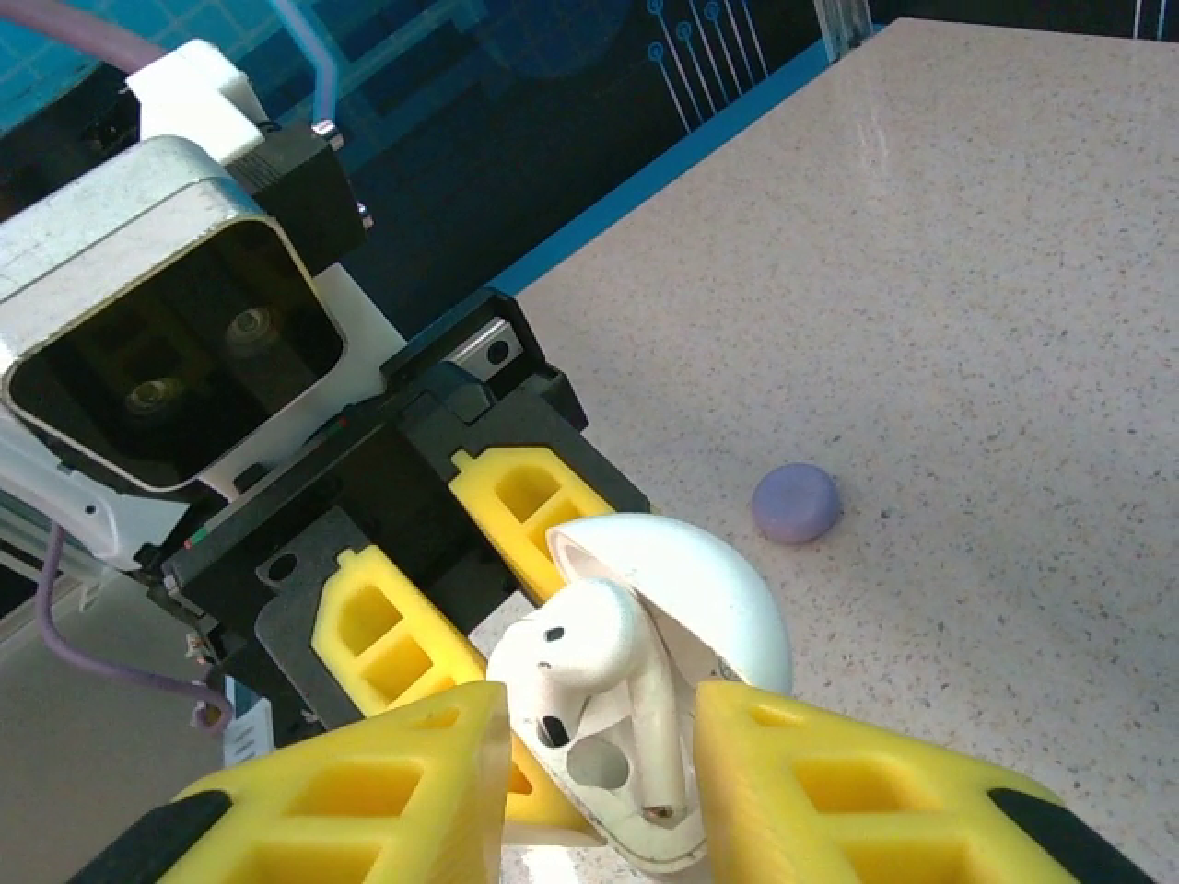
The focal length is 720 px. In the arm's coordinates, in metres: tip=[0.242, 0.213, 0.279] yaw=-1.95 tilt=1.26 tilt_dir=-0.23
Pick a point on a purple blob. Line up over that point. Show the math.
Purple blob: pixel (798, 501)
Where the gripper would land: (624, 736)
Offset right in the picture ≈ 0.007 m
Offset up in the picture ≈ 0.222 m
Picture right, in the arm's axes = (cos(yaw), sin(yaw)) = (cos(-1.95), sin(-1.95)) = (-0.370, -0.929)
Picture up, in the arm's axes = (-sin(yaw), cos(yaw)) = (0.929, -0.370)
Move = offset right × picture right + offset up × picture up = 0.007 × (-0.370, -0.929) + 0.222 × (0.929, -0.370) = (0.204, -0.089) m
Goal = tip + move = (0.242, 0.213) + (0.204, -0.089) = (0.446, 0.124) m
Length of the move = √(0.204² + (-0.089)²) = 0.223 m
Lined up before the move (within 0.02 m)? 0.223 ≥ 0.02, so no
